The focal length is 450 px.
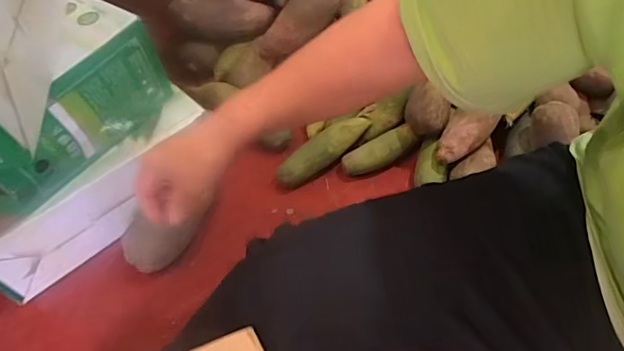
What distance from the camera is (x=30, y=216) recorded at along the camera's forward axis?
61.3cm

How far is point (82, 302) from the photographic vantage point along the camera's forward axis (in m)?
0.68

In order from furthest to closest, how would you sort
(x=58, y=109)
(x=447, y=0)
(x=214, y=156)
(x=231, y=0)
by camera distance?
(x=231, y=0) > (x=58, y=109) > (x=214, y=156) > (x=447, y=0)

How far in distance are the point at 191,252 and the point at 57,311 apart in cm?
19.0

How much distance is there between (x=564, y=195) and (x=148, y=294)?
58.1 cm

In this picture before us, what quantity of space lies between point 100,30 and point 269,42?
318mm

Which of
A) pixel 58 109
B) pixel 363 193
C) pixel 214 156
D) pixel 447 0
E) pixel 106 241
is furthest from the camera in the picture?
pixel 363 193

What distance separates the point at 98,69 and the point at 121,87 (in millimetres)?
45

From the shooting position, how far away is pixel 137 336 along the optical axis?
25.89 inches

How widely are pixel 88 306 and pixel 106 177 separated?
0.621 ft

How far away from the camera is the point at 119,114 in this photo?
0.66 metres

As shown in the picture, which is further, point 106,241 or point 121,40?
point 106,241

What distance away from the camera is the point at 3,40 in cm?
48.3

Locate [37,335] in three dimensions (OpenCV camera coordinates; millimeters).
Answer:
(-367, 215, 656)

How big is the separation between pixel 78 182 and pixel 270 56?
0.41 meters

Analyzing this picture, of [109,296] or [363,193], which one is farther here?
[363,193]

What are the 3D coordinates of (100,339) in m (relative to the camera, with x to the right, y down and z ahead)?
(-0.287, 0.225, 0.657)

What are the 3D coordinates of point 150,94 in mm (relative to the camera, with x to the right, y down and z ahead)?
(-236, -121, 697)

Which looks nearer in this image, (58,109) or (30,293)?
(58,109)

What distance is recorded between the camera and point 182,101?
2.374 ft

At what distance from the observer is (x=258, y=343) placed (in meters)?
0.27

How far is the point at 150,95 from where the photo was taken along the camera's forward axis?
0.70 m

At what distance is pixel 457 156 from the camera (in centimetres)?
71.6
